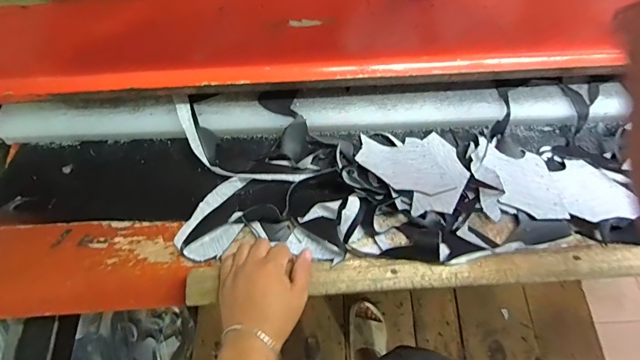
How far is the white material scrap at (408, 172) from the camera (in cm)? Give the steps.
Edges: (366, 136), (446, 214)
Real span: about 16.4 cm
Apparent span = sqrt((446 - 366)^2 + (214 - 136)^2) = 112 px
Focal length: about 350 px
Distance = focal length * real span / apparent span = 350 * 16.4 / 112 = 51.2 cm
